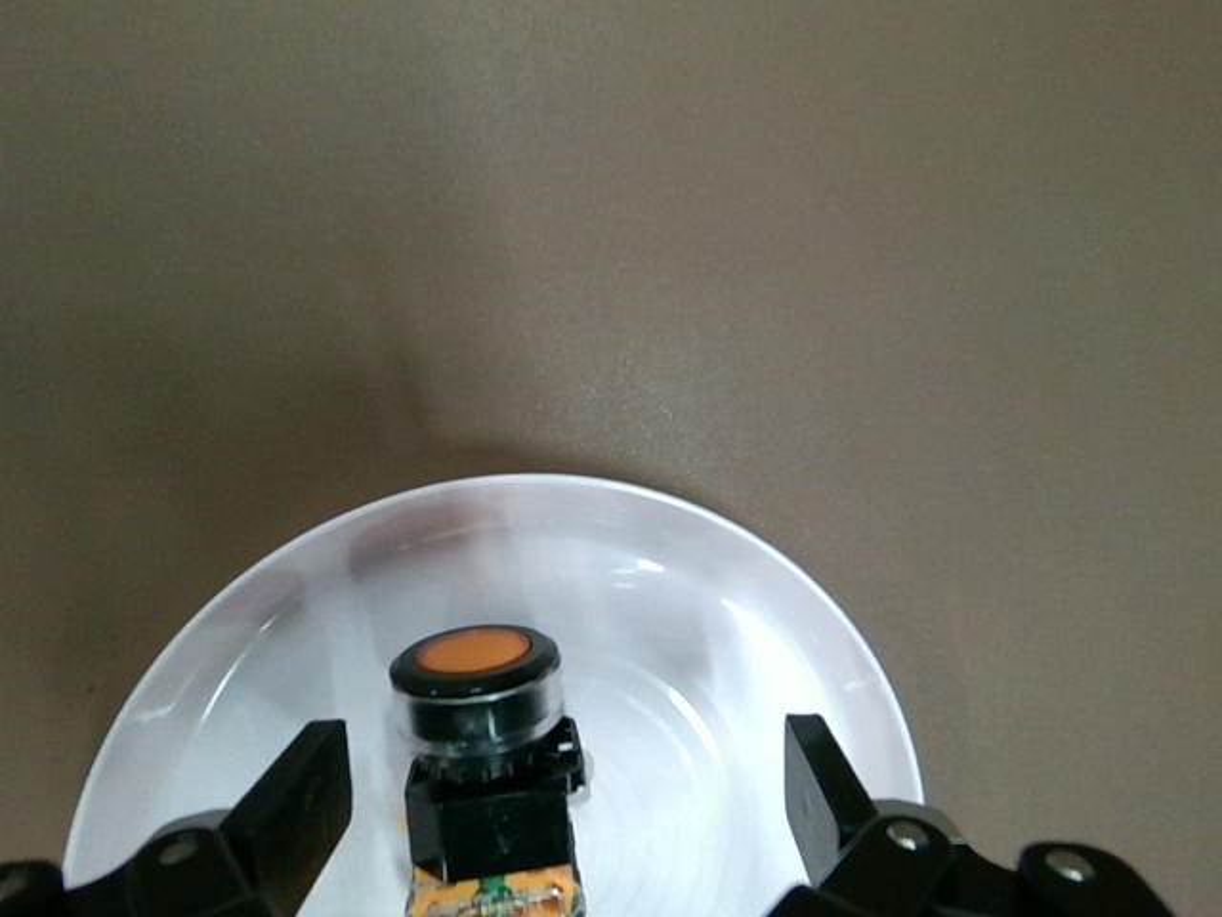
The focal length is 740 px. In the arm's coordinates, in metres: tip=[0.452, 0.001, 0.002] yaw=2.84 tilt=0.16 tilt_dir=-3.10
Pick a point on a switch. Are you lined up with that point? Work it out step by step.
Switch: at (478, 755)
Going straight down, the gripper lands at: (566, 730)
Offset right in the picture ~ -0.020 m
Offset up in the picture ~ 0.005 m, after correcting for the viewing angle (in raw pixels, the point is below the landing spot)
Picture right, in the arm's axes = (cos(yaw), sin(yaw)) = (cos(2.84), sin(2.84)) = (-0.955, 0.297)
Picture up, in the arm's axes = (-sin(yaw), cos(yaw)) = (-0.297, -0.955)
Move = offset right * picture right + offset up * picture up = -0.020 * (-0.955, 0.297) + 0.005 * (-0.297, -0.955) = (0.018, -0.011) m
Target = tip + move = (0.452, 0.001) + (0.018, -0.011) = (0.470, -0.010) m
Distance to move = sqrt(0.018**2 + (-0.011)**2) = 0.021 m
Lined up (within 0.02 m)? 0.021 >= 0.02, so no
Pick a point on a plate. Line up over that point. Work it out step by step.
Plate: at (762, 610)
Going straight down, the gripper lands at: (566, 730)
Offset right in the picture ~ 0.046 m
Offset up in the picture ~ 0.025 m
Picture right, in the arm's axes = (cos(yaw), sin(yaw)) = (cos(2.84), sin(2.84)) = (-0.955, 0.297)
Picture up, in the arm's axes = (-sin(yaw), cos(yaw)) = (-0.297, -0.955)
Move = offset right * picture right + offset up * picture up = 0.046 * (-0.955, 0.297) + 0.025 * (-0.297, -0.955) = (-0.051, -0.010) m
Target = tip + move = (0.452, 0.001) + (-0.051, -0.010) = (0.401, -0.009) m
Distance to move = sqrt((-0.051)**2 + (-0.010)**2) = 0.052 m
Already lined up (within 0.02 m)? 0.052 >= 0.02, so no
